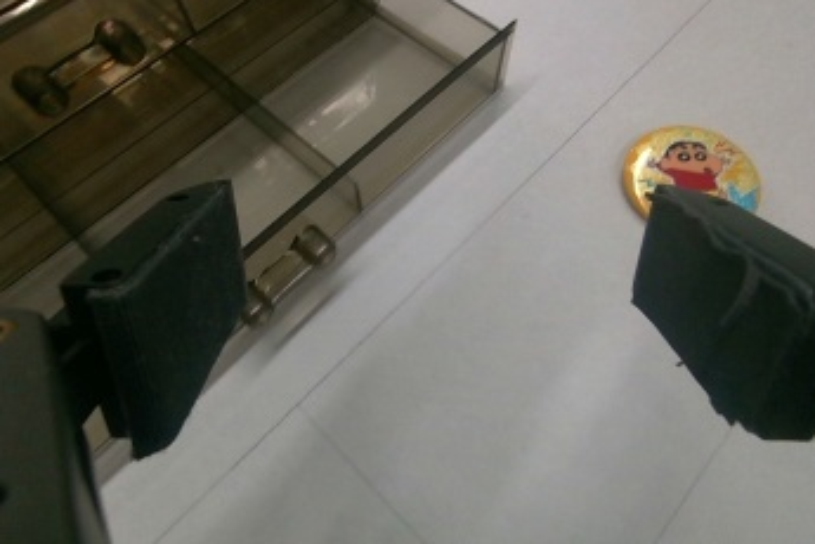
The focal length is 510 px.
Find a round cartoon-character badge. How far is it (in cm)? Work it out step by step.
Position in the image: (683, 157)
Edges: (624, 173), (751, 167)
Apparent span = √((751 − 624)² + (173 − 167)²) = 127 px
True span ≈ 4.2 cm
Depth = focal length × true span / apparent span = 510 × 4.2 / 127 = 16.9 cm
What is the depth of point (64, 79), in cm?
14.0
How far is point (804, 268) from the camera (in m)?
0.064
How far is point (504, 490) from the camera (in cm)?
13.3
